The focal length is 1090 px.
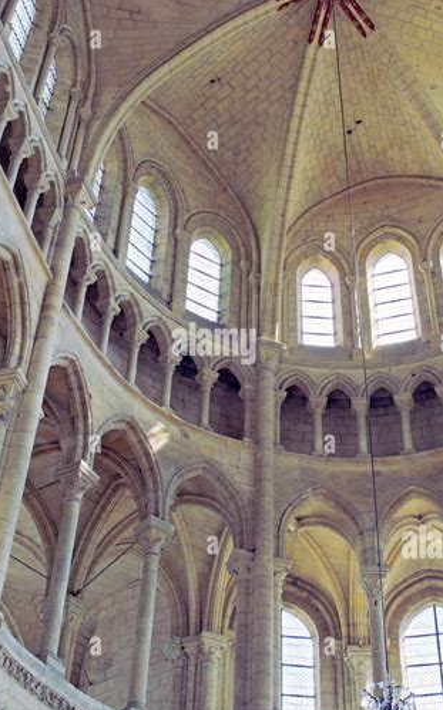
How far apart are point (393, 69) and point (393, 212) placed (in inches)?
127

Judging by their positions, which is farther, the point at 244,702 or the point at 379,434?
the point at 379,434

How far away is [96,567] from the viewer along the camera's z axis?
2146 centimetres

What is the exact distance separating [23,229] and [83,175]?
112 inches

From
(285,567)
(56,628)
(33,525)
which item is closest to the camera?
(56,628)

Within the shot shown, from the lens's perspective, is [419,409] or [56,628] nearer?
[56,628]

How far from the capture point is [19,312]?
16544 millimetres

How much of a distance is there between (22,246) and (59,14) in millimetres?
5793

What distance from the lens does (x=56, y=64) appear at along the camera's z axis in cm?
2051

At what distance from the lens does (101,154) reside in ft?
65.9

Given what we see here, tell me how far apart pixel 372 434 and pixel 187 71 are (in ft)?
27.5

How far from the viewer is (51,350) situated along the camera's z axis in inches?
655

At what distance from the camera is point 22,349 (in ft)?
53.6

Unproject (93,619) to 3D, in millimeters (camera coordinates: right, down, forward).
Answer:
(-2731, 5644, 23171)

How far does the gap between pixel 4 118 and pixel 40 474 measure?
7.33 m

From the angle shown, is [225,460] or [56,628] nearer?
[56,628]

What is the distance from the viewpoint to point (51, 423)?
731 inches

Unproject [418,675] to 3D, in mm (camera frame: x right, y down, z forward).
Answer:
(3640, 5935, 20162)

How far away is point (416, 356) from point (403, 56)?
633cm

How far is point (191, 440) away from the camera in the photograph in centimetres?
1967

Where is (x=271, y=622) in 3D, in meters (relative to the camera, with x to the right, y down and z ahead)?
(0.80, 4.31, 17.51)

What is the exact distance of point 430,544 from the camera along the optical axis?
20983 mm

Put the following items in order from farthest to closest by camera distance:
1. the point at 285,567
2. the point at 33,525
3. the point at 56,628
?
the point at 33,525
the point at 285,567
the point at 56,628
